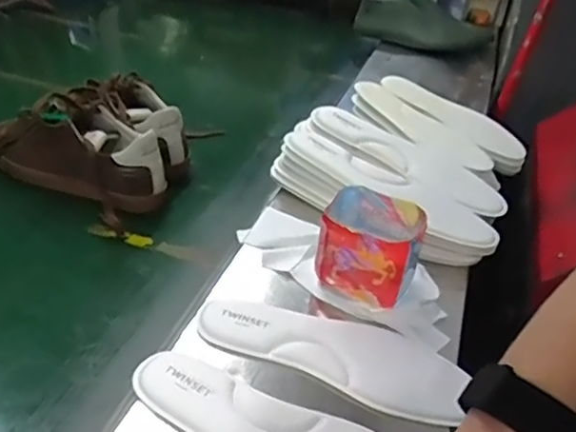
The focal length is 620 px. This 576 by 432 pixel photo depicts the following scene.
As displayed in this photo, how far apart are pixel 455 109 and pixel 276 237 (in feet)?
1.305

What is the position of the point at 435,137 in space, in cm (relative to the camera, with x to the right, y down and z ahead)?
(20.5, -10.9, 86.4)

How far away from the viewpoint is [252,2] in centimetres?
169.8

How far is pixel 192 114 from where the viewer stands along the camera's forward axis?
195.3 cm

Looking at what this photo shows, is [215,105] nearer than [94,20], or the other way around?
[94,20]

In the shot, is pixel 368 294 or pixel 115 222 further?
pixel 115 222

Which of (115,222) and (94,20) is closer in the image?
(115,222)

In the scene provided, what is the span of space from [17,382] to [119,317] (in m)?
0.115

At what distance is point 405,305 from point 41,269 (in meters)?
0.381

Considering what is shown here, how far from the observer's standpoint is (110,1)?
168.3 cm

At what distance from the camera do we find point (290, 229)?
0.706 m

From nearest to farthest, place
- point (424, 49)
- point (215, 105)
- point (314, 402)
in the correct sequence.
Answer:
1. point (314, 402)
2. point (424, 49)
3. point (215, 105)

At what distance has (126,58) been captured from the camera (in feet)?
5.907

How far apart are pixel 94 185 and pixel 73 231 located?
0.200ft

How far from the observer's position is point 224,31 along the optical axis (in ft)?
5.812

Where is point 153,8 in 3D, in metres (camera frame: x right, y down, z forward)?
(-0.380, -0.588, 1.726)

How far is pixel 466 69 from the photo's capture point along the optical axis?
1321 millimetres

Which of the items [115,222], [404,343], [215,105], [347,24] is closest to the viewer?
[404,343]

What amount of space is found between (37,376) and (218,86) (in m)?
1.491

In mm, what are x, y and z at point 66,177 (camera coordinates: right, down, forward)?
(-270, -47, 741)

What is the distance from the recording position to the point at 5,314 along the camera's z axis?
58.4 cm

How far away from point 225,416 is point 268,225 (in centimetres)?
28.9

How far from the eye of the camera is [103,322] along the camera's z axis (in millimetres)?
587
